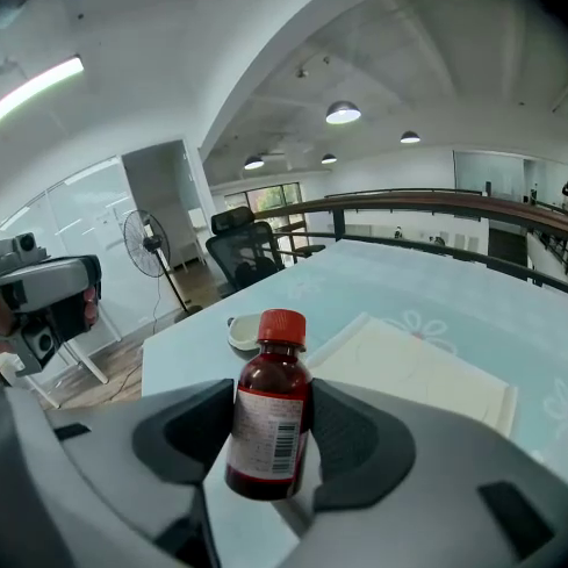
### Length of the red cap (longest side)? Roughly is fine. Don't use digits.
twenty-five millimetres

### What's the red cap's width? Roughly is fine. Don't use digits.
eighteen millimetres

